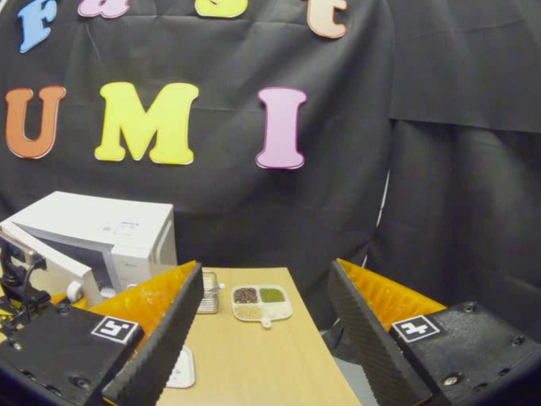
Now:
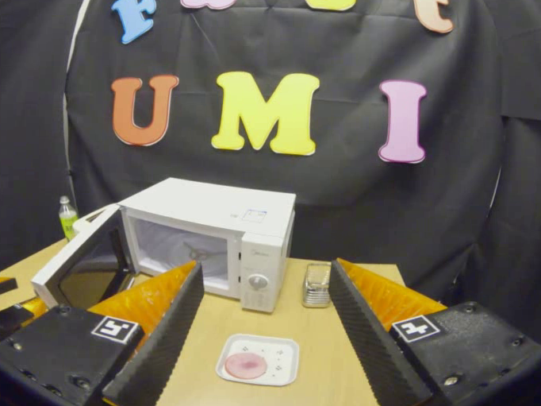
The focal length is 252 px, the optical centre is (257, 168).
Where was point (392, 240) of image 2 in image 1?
[279, 244]
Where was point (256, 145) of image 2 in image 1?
[136, 156]
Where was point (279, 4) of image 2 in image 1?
[169, 12]
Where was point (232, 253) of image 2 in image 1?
[109, 265]
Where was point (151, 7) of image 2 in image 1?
[52, 15]
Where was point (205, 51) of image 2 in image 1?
[92, 61]
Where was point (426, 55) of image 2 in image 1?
[311, 61]
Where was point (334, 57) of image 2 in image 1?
[216, 65]
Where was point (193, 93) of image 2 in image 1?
[79, 104]
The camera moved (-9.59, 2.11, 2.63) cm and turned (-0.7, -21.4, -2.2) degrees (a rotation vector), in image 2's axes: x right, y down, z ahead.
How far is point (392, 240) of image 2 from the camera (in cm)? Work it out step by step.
Same point in image 1: (279, 244)
Lens distortion: too large to triangulate
Estimated depth ≈ 81.9 cm
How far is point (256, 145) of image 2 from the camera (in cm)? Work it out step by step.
Same point in image 1: (136, 156)
Lens distortion: too large to triangulate
Estimated depth ≈ 88.4 cm
